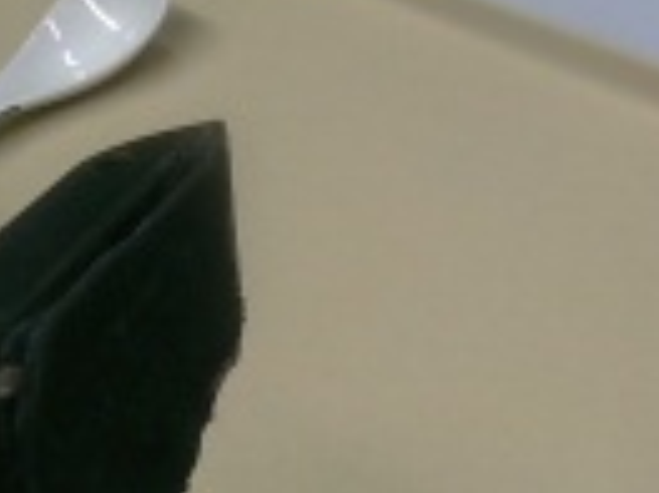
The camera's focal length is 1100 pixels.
- camera-to-point at <470, 309> distance: 27 centimetres
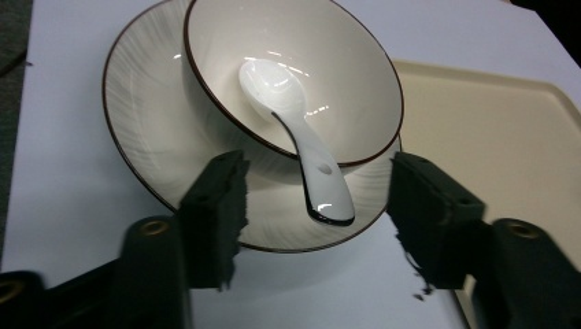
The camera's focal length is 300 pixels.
- camera-to-matching saucer at <143, 111> distance: 16 centimetres
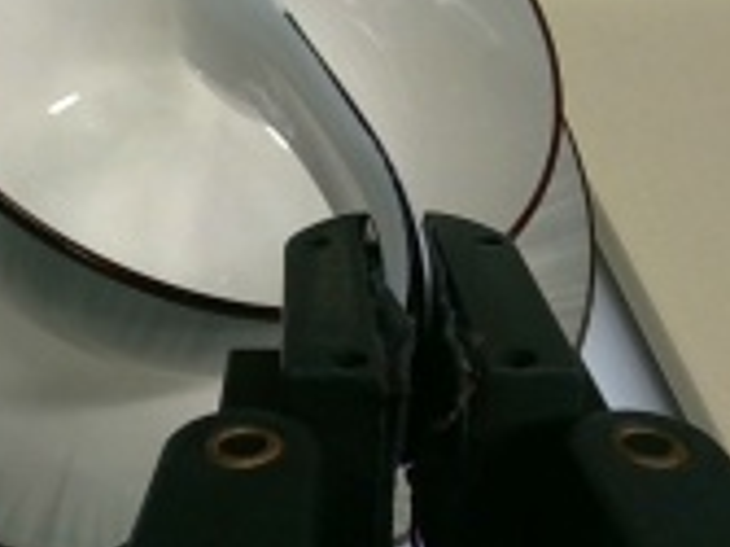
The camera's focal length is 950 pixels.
- camera-to-bowl at <32, 72> distance: 17 centimetres
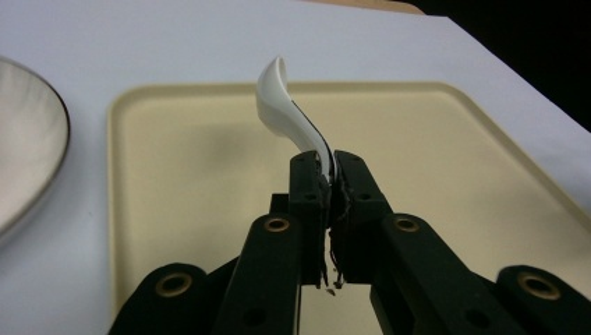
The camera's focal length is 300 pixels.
- camera-to-point at <531, 151> distance: 34 centimetres
